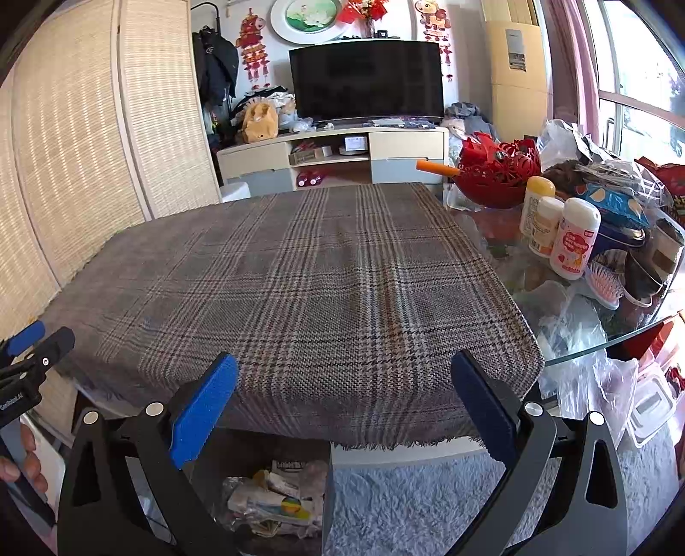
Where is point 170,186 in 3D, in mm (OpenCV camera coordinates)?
(-719, -398, 881)

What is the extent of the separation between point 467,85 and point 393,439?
2.297 metres

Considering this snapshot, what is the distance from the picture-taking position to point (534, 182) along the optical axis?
315 millimetres

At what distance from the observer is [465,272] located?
0.984ft

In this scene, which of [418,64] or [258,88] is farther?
[258,88]

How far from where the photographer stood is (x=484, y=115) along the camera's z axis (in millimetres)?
1465

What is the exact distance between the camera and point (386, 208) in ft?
1.571

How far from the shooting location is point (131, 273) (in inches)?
15.81

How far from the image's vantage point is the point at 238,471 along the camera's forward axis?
0.347m

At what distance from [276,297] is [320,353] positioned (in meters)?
0.101

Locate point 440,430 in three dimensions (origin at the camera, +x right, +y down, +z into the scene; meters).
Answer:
(0.109, 0.164, 0.244)

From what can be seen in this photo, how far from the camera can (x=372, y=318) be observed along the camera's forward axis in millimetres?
256

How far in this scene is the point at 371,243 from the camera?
14.88 inches

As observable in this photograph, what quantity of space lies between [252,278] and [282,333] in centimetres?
11.8

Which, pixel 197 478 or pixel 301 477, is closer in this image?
pixel 197 478

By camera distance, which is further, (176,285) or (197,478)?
(176,285)

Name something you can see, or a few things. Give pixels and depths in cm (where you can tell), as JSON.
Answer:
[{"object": "red basket", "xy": [499, 175], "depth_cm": 38.3}, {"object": "trash", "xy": [274, 501], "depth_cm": 30.4}, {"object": "grey rug", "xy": [428, 505]}, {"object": "pink hairbrush", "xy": [602, 284]}, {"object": "glass tabletop", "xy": [641, 326]}]

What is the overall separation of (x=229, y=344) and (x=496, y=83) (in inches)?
81.38
